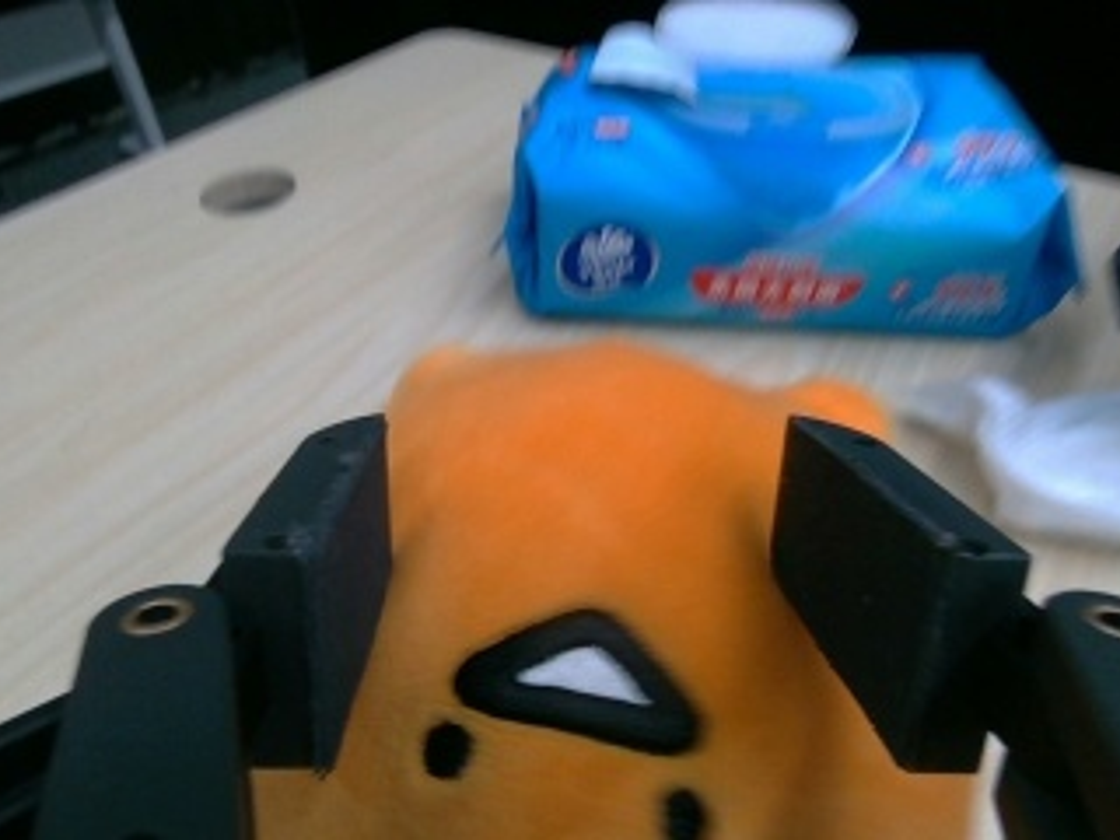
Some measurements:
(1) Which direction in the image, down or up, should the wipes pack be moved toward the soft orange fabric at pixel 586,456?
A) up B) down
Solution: B
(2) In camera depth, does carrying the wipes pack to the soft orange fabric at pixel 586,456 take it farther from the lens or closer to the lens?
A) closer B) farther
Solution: A
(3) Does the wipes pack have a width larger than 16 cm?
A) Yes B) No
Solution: B
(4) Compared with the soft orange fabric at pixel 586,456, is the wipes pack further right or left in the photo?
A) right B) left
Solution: A
